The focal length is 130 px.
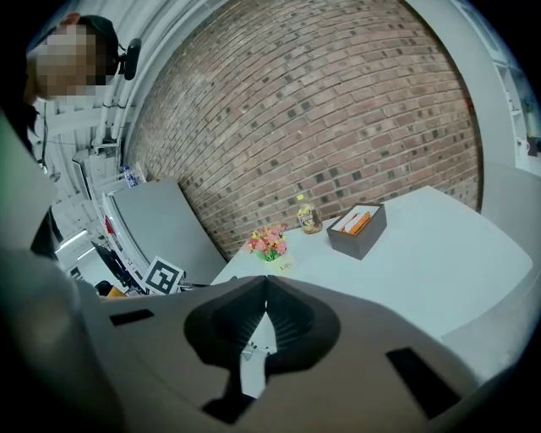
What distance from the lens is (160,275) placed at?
0.186 m

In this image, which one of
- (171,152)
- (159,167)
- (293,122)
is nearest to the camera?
(293,122)

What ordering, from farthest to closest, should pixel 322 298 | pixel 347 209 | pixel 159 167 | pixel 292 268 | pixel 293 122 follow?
pixel 159 167 → pixel 347 209 → pixel 293 122 → pixel 292 268 → pixel 322 298

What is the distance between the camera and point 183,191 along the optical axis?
3.323 ft

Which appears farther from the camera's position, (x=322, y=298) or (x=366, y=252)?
(x=366, y=252)

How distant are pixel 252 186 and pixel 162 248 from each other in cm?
73.6

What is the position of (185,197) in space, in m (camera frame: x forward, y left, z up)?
(1.036, 0.763, 0.148)

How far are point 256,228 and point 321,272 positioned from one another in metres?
0.584

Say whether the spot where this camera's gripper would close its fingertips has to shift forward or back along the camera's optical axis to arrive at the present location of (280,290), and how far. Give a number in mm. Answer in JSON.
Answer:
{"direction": "back", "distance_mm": 22}

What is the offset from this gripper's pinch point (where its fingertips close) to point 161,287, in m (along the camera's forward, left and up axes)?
(0.070, 0.194, -0.084)

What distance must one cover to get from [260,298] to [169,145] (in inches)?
52.36

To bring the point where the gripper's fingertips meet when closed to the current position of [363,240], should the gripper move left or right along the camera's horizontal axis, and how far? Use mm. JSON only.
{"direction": "right", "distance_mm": 295}

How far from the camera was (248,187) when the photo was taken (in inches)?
31.01

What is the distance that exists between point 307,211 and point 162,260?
1.830ft

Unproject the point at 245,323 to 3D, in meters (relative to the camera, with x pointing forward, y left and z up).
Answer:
(0.077, 0.018, -0.081)

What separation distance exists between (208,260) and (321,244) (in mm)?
896

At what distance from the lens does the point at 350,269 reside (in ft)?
1.117

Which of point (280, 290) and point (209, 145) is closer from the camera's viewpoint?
point (280, 290)

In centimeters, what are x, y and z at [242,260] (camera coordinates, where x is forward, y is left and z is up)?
(73.7, 16.6, -28.0)

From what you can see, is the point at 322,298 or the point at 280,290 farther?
the point at 280,290

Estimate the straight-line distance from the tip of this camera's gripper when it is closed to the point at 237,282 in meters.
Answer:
0.025

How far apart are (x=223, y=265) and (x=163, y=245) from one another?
0.539 metres

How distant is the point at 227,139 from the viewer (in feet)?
2.284

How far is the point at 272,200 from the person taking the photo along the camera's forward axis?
0.772m

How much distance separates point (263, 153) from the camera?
0.670 m

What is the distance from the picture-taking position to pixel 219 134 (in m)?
0.697

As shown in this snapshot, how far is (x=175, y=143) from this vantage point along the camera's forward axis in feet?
2.735
